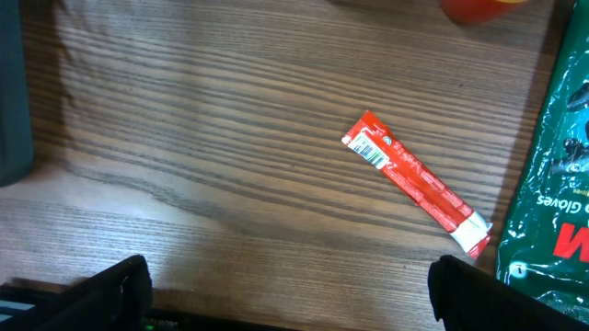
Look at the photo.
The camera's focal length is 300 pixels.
Operator: how far away is the surface at (x=25, y=152) from the surface at (x=469, y=57)
Robot: 15 in
Operator: What's the length of the vector from the surface at (x=256, y=251) to the surface at (x=59, y=62)?
Robot: 9 in
Operator: What's the z-distance of the surface at (x=540, y=142) from the camera?
Robot: 9 in
Operator: How far would I have to move to get from the surface at (x=561, y=188) to the surface at (x=402, y=129) in a straight line?
Robot: 5 in
